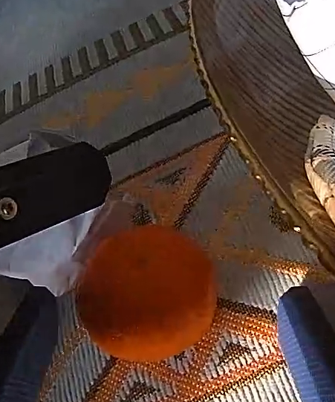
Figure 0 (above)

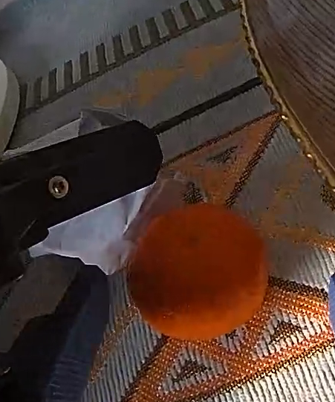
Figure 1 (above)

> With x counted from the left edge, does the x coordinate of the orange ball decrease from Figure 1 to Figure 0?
yes
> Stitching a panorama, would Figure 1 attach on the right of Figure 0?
no
